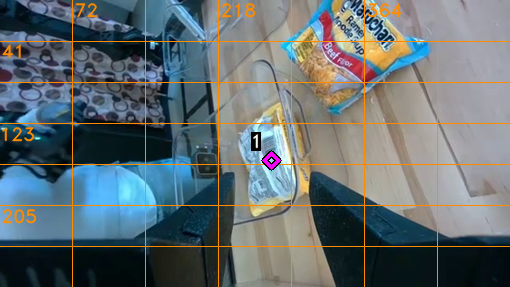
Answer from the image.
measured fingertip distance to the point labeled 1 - 235 millimetres.
